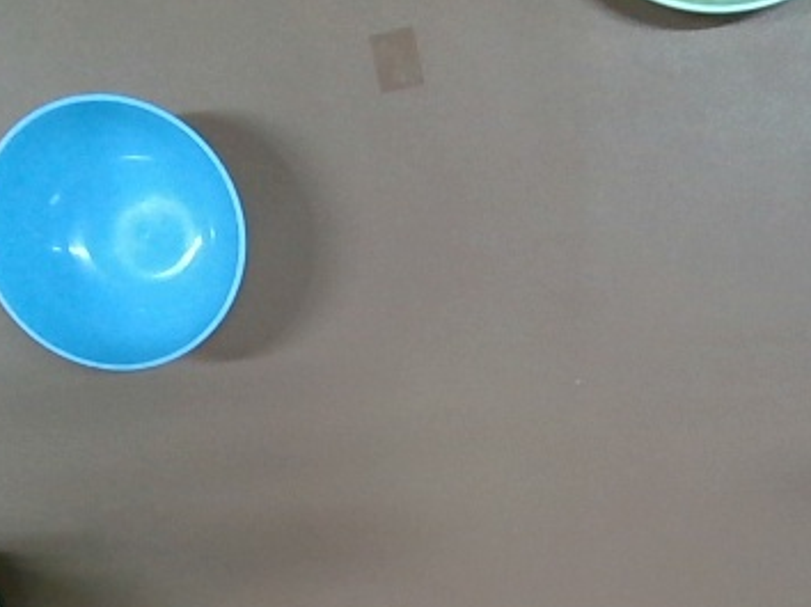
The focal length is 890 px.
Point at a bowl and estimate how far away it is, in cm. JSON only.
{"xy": [108, 214], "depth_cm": 48.2}
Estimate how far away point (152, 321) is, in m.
0.482
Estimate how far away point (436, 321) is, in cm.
50.2
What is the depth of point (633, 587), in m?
0.540
